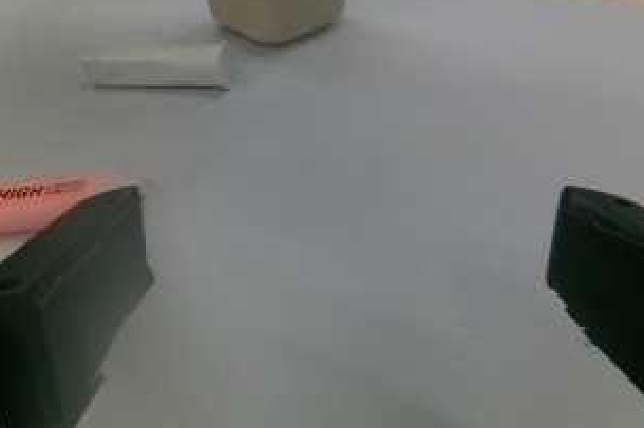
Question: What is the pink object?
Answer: A highlighter

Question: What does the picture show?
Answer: Two dark gripper fingers over a pale surface with a pink highlighter, a white stick-like object and the bottom of a beige object.

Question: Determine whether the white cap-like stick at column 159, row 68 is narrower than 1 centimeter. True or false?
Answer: False

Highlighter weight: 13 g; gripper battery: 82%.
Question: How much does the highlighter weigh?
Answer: 13 g

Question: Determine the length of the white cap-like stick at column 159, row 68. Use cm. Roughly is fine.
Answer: 9 centimeters

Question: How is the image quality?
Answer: The image is dim and somewhat soft and grainy.

